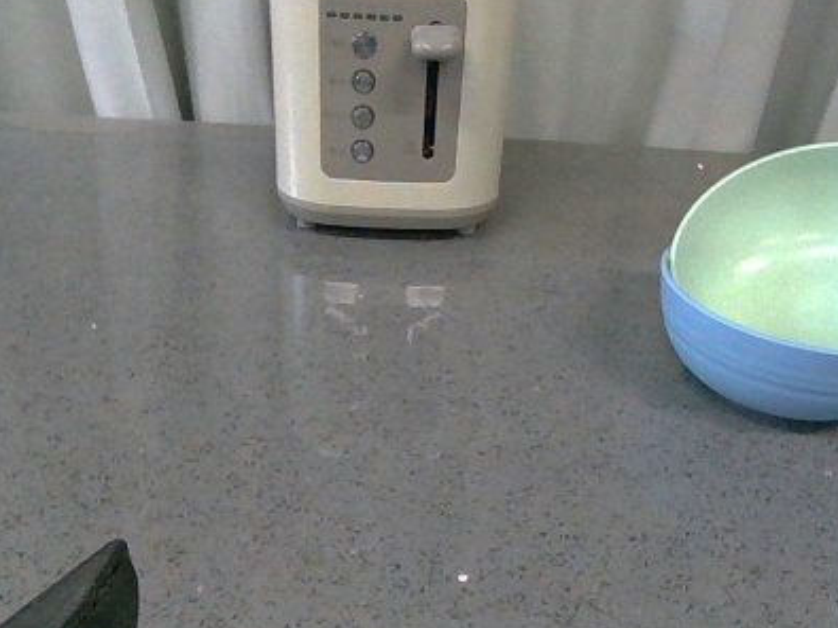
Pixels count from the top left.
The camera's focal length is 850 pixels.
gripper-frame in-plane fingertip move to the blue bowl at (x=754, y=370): right: 15 cm, down: 11 cm
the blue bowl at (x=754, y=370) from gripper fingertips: 32 cm
